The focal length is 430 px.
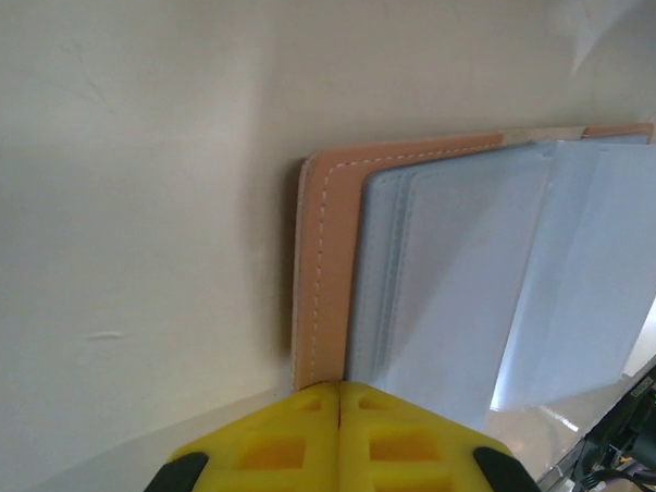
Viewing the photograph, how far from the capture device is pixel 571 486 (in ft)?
1.152

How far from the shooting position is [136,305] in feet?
0.212

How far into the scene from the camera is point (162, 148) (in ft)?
0.193

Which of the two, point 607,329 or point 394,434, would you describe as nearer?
point 394,434

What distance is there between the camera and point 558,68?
0.368ft

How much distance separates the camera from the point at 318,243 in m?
0.076

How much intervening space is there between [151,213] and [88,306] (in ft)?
0.051

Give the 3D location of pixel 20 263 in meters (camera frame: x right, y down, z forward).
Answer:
(-0.038, 0.002, 0.053)

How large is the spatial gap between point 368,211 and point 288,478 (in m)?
0.045

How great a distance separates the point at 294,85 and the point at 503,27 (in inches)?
2.19

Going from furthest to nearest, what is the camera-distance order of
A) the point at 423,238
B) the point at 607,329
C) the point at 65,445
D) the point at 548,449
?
the point at 548,449 > the point at 607,329 > the point at 423,238 > the point at 65,445

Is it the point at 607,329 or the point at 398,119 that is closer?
the point at 398,119

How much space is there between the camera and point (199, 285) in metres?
0.070

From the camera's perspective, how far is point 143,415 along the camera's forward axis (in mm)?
72

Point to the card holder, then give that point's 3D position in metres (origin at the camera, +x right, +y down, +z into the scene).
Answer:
(328, 268), at (0.000, 0.004, 0.079)

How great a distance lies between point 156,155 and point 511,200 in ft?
0.268

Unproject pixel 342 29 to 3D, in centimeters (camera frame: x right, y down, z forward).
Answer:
(0.2, -3.5, 6.9)

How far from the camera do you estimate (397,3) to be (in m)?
0.074
